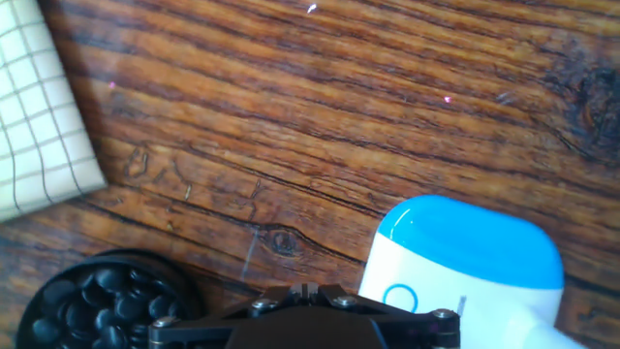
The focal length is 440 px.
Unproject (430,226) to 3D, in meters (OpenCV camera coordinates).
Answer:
(0.092, 0.044, 0.344)

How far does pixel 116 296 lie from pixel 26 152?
13.6 cm

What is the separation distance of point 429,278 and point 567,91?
199mm

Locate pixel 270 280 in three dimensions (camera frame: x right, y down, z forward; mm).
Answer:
(-35, 92, 366)

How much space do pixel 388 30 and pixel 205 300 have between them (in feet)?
0.894

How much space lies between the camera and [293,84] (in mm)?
368

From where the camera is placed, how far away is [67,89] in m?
0.342

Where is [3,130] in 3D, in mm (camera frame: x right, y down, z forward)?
(-245, -32, 348)

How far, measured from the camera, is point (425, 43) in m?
0.371

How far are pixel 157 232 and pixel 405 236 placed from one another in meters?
0.203

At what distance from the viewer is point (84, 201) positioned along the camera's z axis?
1.188 ft

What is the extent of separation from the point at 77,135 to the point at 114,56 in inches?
2.87

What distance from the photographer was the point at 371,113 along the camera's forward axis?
0.369m

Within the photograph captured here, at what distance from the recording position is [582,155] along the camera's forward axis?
1.223 ft

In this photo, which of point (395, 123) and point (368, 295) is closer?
point (368, 295)

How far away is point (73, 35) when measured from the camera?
1.193 ft

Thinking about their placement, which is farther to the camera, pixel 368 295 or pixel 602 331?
pixel 602 331

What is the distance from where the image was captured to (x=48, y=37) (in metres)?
0.340

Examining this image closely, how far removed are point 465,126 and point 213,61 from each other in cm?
21.9

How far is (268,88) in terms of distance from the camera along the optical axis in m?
0.367

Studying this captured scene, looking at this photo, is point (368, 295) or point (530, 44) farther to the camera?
point (530, 44)
